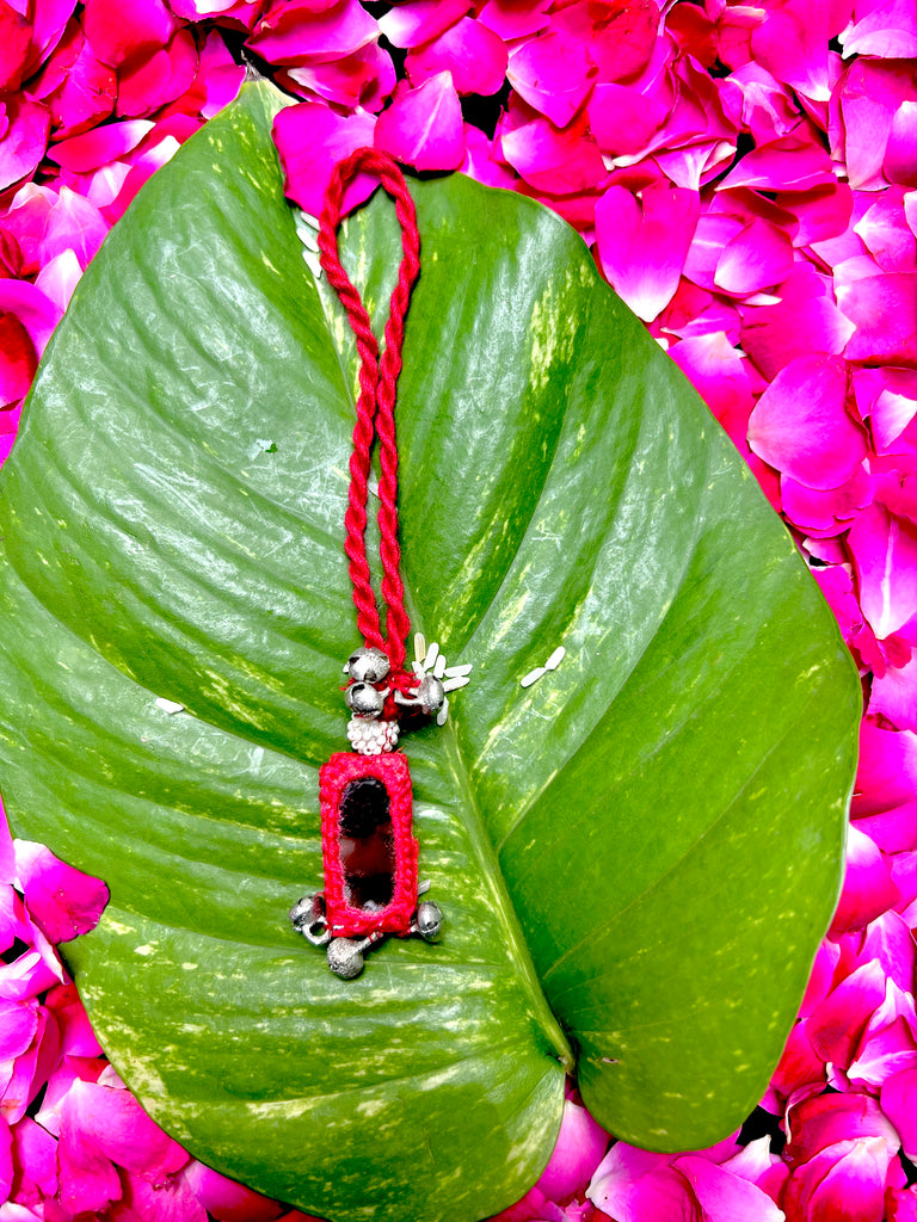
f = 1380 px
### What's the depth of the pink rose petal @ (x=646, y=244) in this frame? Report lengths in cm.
36.8

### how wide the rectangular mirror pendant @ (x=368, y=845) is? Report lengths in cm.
2.1

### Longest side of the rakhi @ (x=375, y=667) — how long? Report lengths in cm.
18.8

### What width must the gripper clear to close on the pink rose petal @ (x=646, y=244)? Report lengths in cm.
2.4

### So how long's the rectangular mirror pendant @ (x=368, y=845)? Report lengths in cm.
4.1

